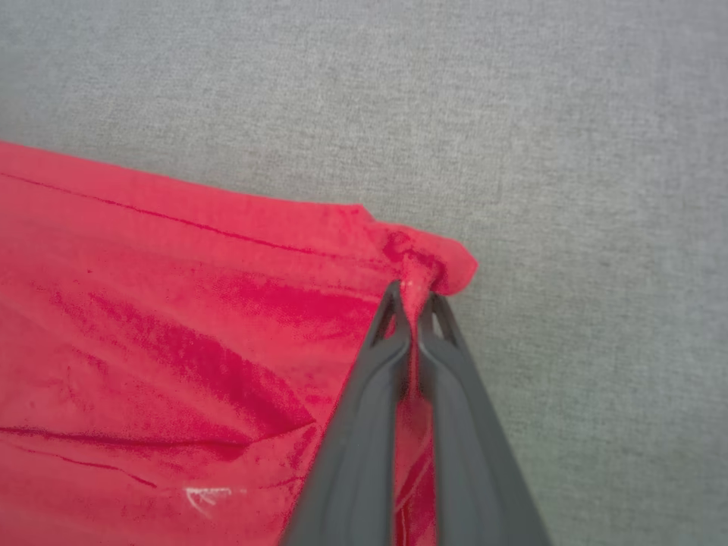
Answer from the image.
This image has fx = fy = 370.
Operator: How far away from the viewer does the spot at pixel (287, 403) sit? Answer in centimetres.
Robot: Estimated at 14.8 centimetres.
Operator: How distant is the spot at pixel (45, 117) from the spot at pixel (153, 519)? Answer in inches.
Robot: Close to 8.8 inches.
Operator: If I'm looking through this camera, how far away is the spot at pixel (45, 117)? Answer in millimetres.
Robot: Depth: 228 millimetres.
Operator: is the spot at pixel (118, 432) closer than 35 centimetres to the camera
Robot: Yep
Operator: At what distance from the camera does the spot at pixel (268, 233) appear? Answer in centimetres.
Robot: I'd say 16.8 centimetres.
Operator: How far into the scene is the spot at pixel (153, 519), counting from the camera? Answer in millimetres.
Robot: About 153 millimetres.
